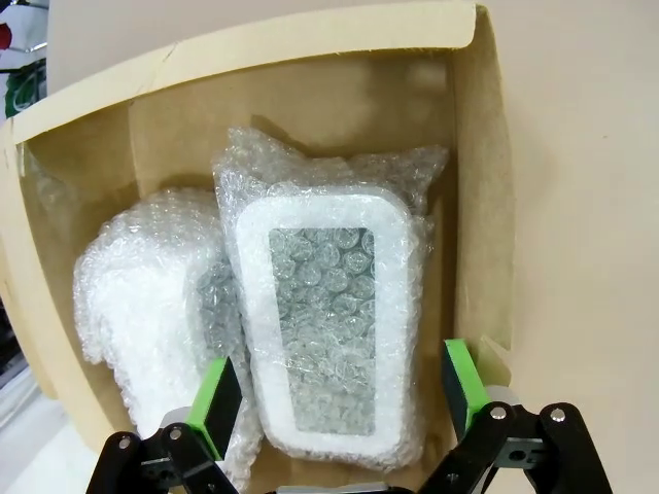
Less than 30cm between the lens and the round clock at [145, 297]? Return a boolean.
True
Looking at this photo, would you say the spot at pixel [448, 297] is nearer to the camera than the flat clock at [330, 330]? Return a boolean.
False
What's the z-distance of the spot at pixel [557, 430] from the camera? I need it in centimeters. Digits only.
8.0
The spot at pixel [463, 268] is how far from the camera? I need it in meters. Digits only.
0.145
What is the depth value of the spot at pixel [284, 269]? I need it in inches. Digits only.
5.8
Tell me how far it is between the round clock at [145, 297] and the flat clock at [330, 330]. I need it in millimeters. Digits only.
76
